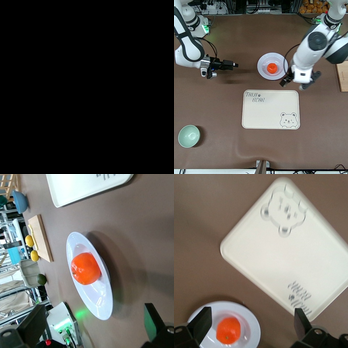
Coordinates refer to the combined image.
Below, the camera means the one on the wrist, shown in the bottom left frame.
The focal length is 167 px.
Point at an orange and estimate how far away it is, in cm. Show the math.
Pixel: (85, 268)
Edge pixels: (78, 255), (92, 283)
Size in pixels = √((92 - 78)² + (283 - 255)²) = 31 px
Actual size ≈ 7.1 cm
Depth = focal length × actual size / size in pixels = 167 × 7.1 / 31 = 38.2 cm
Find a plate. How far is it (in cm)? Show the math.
Pixel: (99, 303)
Edge pixels: (72, 232), (108, 319)
Size in pixels = √((108 - 72)² + (319 - 232)²) = 94 px
Actual size ≈ 21.2 cm
Depth = focal length × actual size / size in pixels = 167 × 21.2 / 94 = 37.7 cm
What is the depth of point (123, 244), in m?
0.299
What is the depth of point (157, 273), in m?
0.246
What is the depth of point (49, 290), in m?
1.237
